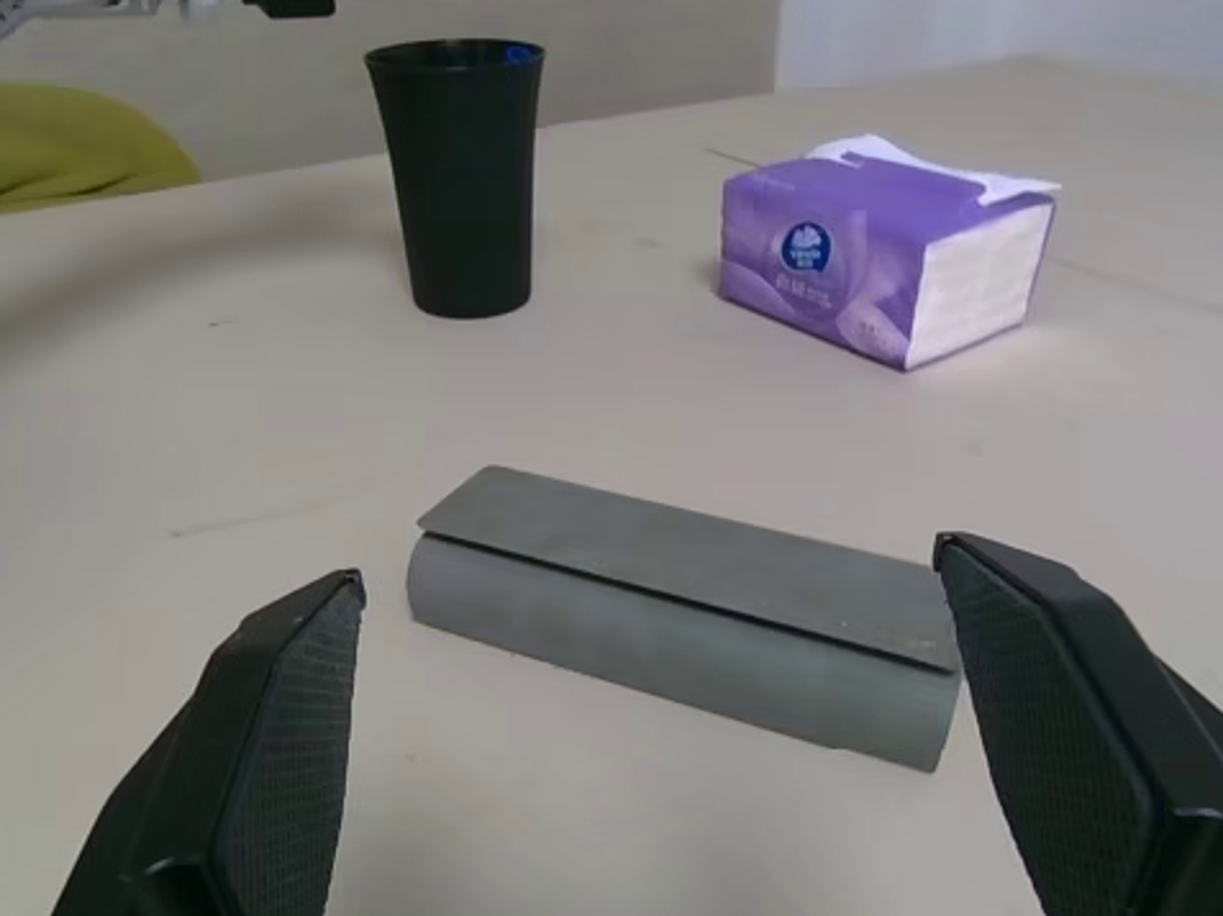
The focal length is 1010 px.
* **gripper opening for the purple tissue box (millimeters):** 91
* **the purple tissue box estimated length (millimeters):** 149
